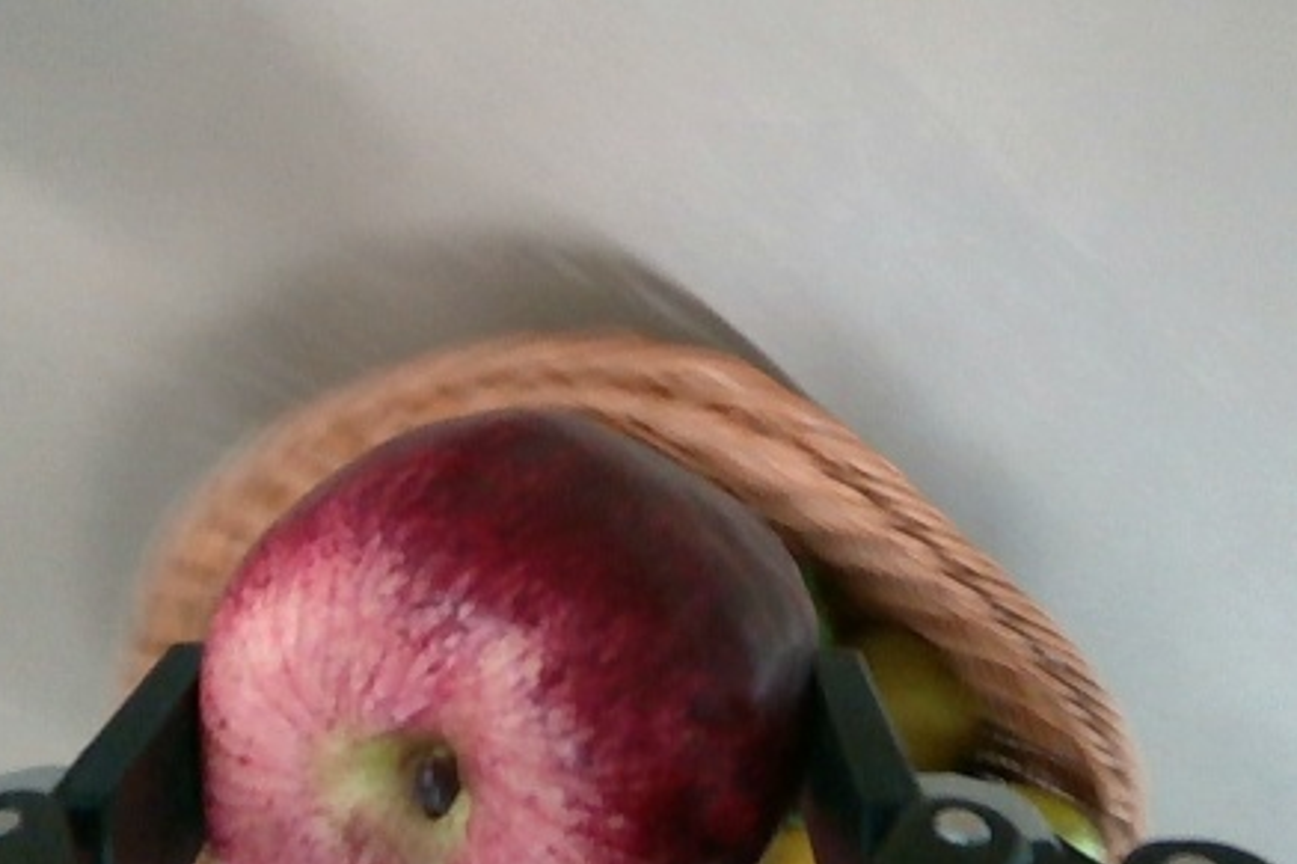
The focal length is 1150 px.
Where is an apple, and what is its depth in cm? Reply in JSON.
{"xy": [506, 669], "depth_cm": 11.4}
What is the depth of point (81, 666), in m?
0.379
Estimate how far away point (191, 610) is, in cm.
30.6
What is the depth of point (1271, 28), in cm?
36.0
